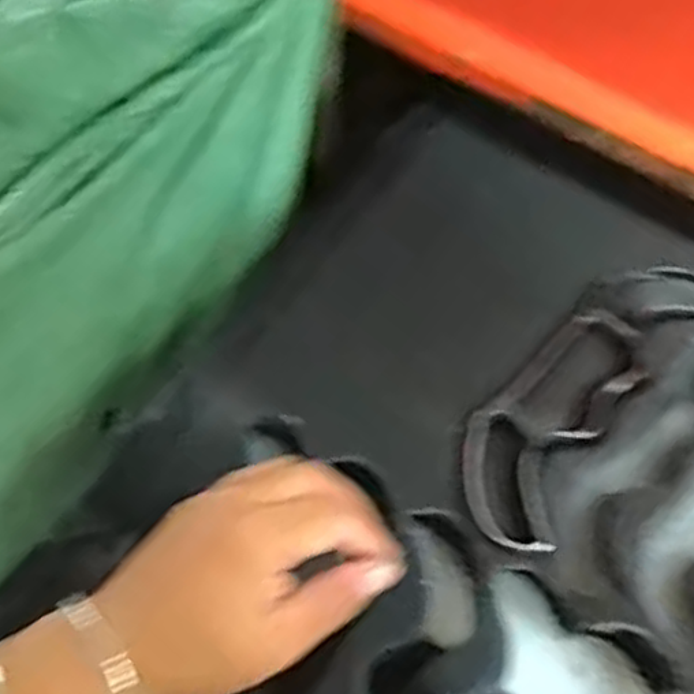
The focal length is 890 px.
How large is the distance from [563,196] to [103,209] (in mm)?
344

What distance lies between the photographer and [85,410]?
61.1 centimetres

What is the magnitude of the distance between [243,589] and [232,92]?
315mm

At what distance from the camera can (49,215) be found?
0.53 metres

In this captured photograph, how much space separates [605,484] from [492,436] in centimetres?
7.1

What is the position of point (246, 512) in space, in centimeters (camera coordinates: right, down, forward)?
(-4.1, 6.8, 36.8)

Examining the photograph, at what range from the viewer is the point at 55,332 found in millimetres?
572

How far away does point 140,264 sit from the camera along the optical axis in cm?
57.7

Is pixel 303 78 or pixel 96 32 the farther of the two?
pixel 303 78

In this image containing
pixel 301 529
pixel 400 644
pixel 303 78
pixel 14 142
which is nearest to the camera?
pixel 301 529

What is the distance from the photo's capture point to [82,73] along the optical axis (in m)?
0.51

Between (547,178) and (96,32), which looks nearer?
(96,32)

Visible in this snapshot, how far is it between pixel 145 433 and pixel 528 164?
13.84 inches

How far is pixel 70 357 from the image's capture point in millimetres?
586

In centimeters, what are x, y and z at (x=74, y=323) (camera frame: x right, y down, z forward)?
(-17.6, -1.5, 57.4)

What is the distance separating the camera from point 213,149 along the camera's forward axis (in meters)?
0.56

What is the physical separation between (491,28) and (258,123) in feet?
0.53

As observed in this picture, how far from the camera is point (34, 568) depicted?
0.48 metres

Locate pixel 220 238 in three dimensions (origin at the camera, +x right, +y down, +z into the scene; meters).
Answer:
(-0.085, -0.073, 0.601)

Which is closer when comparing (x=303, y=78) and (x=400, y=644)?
(x=400, y=644)

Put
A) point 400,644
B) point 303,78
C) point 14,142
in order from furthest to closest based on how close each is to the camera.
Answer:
1. point 303,78
2. point 14,142
3. point 400,644

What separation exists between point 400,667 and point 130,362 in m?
0.28

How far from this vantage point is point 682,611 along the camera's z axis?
0.50m
